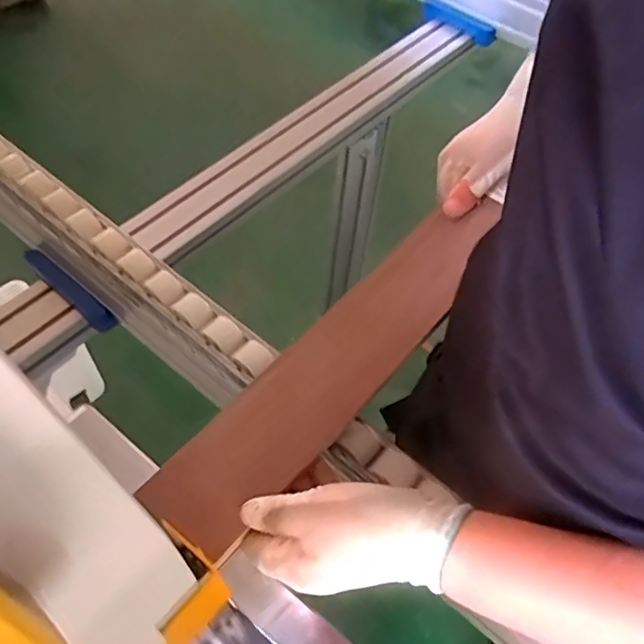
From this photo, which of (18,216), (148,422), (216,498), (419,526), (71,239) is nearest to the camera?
(419,526)

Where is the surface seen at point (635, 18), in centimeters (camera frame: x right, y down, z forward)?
(12.3, -11.9, 23.9)

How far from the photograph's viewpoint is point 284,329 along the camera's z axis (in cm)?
158.6

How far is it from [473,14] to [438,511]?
98.7 centimetres

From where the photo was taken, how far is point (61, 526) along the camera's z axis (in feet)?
0.609

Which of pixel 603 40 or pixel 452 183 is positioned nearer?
pixel 603 40

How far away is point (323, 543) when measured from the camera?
0.342m

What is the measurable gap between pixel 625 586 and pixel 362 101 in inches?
31.53

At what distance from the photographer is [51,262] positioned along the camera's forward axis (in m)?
0.679

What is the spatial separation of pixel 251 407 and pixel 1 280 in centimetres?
86.7

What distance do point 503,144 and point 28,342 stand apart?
1.757 feet

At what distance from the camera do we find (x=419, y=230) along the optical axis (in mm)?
556

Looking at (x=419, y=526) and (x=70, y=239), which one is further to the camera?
(x=70, y=239)

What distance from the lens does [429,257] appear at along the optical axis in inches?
21.04

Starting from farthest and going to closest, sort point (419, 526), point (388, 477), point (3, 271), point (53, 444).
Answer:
point (3, 271), point (388, 477), point (419, 526), point (53, 444)

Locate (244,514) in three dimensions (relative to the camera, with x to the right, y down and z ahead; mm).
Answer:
(-54, 133, 386)

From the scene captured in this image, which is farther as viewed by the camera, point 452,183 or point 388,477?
point 452,183

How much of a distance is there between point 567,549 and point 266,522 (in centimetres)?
18.5

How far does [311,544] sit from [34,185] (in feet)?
1.541

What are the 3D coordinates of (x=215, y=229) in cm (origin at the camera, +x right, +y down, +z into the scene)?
(-13.9, -11.8, 76.2)

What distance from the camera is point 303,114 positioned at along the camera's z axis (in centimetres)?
88.7

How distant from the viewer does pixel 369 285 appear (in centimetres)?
51.3

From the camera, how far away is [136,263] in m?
0.548
